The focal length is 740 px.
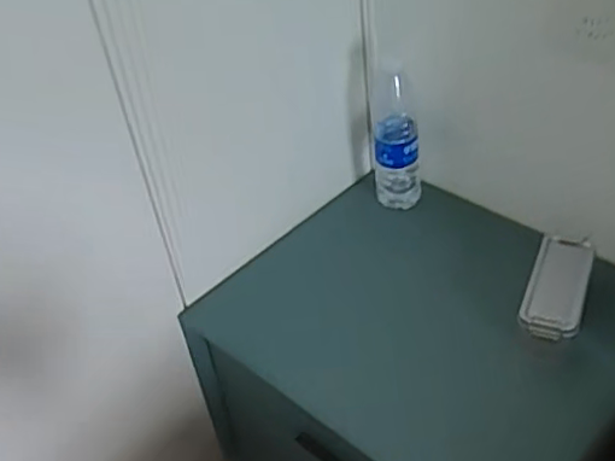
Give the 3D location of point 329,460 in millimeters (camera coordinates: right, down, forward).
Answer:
(26, 268, 861)

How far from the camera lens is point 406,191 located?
3.353ft

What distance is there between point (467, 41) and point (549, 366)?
38.1cm

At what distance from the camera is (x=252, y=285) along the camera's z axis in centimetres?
95.9

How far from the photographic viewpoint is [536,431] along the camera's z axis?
2.461 feet

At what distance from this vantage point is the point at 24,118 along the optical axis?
715mm

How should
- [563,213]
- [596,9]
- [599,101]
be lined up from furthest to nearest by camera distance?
[563,213] > [599,101] > [596,9]

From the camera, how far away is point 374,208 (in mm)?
1042

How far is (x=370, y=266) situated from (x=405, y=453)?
0.914 ft

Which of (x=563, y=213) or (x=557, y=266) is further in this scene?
(x=563, y=213)

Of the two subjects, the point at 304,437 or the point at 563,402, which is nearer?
the point at 563,402

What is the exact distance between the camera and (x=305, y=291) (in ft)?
3.091

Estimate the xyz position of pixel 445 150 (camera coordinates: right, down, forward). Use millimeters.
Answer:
(183, -106, 986)

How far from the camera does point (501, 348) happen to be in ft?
2.664

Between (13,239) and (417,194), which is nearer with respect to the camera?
(13,239)

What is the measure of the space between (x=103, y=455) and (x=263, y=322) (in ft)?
0.799

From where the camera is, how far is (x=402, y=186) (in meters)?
1.020

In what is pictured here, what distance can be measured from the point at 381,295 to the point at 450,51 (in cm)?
30.5

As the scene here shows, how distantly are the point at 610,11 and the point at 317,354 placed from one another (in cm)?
48.4

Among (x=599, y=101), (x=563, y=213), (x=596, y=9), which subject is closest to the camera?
(x=596, y=9)

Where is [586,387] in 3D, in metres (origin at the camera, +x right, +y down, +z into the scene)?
(0.296, 0.167, 0.780)

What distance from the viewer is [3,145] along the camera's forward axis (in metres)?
0.718

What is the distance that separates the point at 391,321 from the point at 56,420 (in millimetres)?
397
